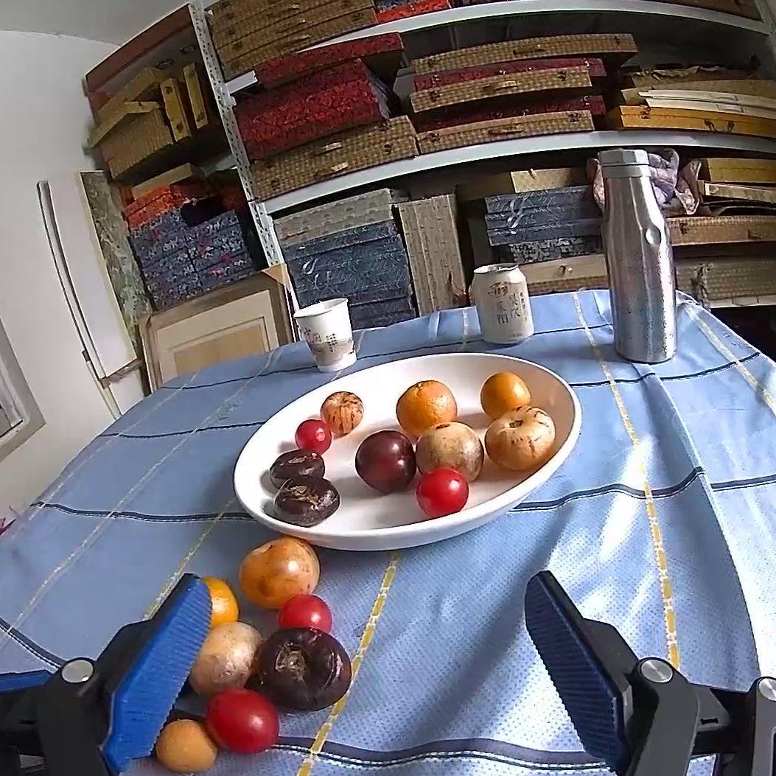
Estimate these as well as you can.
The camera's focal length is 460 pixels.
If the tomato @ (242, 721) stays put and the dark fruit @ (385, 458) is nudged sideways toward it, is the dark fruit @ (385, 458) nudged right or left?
left
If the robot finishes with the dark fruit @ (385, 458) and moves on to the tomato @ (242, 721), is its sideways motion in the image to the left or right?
left
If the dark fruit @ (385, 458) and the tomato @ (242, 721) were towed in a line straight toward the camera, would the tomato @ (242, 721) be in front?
yes
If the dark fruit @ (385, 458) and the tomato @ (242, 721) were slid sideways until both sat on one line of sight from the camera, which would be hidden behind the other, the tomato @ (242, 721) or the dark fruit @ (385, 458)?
the dark fruit
